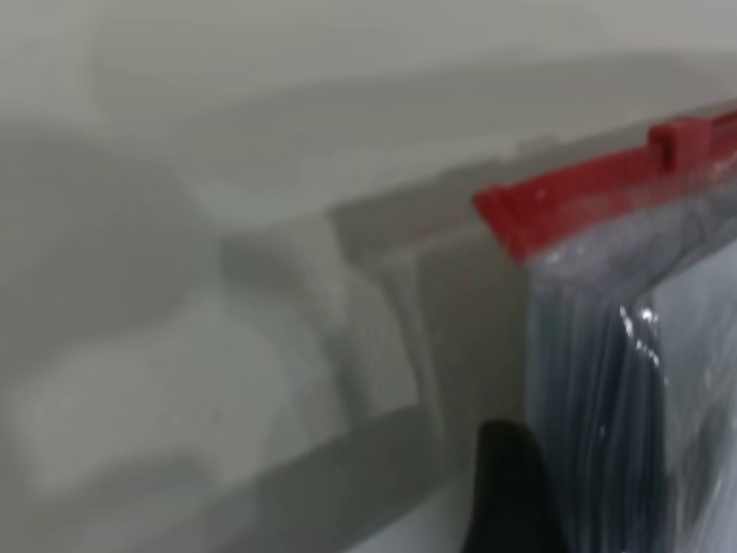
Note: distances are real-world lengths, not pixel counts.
distance from the point at <275, 394> to the point at <316, 20> ... 64 millimetres
camera range to the point at <275, 394> ... 132 millimetres
the point at <316, 20> observed depth ... 142 millimetres
depth reading for the point at <223, 178> ... 128 millimetres
farther target (the point at <258, 66>, the point at <53, 312>) ... The point at <258, 66>
distance camera to the point at <16, 373> ... 111 millimetres
distance camera to the point at <84, 198> ... 116 millimetres
